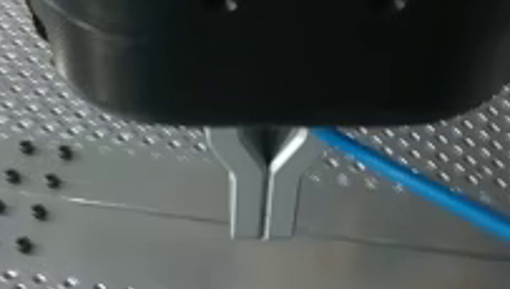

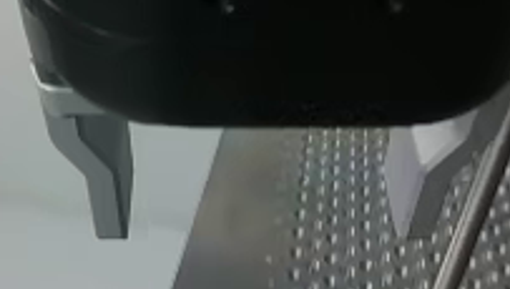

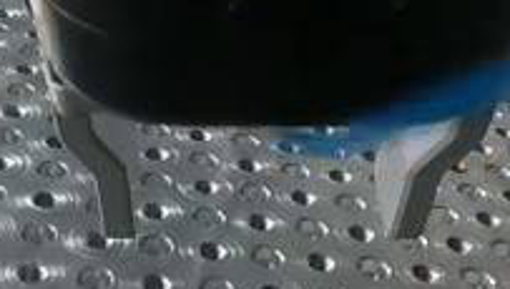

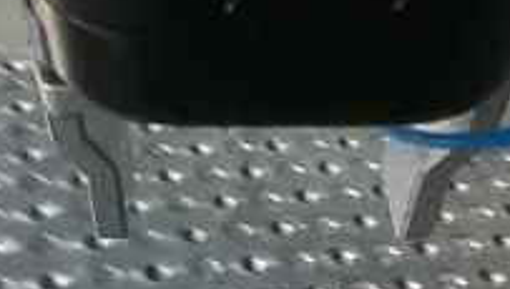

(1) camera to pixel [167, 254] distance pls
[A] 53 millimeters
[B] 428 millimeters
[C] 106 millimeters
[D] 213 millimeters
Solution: D
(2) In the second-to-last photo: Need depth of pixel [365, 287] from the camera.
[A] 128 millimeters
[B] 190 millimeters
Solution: B
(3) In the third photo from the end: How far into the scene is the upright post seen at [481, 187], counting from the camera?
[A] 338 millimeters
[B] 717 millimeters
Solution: A
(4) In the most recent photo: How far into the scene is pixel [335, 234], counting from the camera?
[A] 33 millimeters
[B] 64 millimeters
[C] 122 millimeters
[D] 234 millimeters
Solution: D
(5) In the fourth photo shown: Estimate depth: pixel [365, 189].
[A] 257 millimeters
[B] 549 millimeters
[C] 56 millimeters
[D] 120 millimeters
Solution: A
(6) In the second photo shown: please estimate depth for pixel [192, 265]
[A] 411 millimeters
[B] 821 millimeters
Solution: A
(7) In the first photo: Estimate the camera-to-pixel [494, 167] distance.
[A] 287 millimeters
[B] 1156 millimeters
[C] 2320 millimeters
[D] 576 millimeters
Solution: D
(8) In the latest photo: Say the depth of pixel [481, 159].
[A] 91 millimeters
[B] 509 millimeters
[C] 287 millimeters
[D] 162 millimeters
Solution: C
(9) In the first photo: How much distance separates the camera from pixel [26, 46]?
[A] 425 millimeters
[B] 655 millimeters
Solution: B
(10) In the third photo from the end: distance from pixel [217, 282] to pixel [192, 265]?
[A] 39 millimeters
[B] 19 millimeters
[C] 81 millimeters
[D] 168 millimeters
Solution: B
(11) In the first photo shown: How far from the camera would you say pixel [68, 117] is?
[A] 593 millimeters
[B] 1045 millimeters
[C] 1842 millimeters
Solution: A
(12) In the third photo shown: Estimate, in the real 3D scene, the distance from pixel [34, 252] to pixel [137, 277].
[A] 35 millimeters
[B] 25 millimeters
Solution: B
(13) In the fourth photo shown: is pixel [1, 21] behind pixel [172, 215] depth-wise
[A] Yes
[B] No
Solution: A
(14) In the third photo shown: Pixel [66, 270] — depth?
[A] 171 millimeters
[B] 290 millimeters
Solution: A
